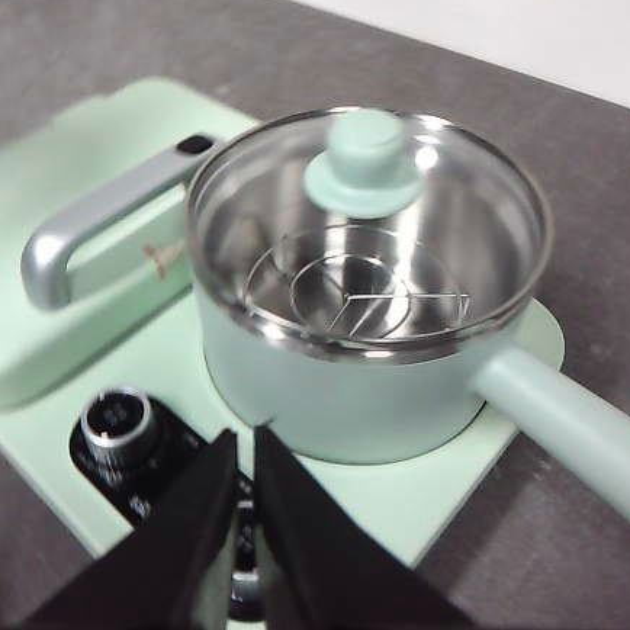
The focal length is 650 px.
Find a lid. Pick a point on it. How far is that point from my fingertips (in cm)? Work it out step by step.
Where the fingertips would meet: at (247, 449), depth ~ 12.3 cm
Lid: at (307, 264), depth ~ 34.9 cm
Forward = object depth - fingertip depth = 34.9 - 12.3 = 22.6 cm
Right of the fingertips ~ 3.4 cm
Down from the fingertips ~ -4.4 cm
Straight-line distance = sqrt(forward**2 + right**2 + down**2) = sqrt(22.6**2 + 3.4**2 + (-4.4)**2) = 23.3 cm
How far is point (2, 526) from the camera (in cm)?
35.1
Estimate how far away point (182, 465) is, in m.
0.31
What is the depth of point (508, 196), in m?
0.30
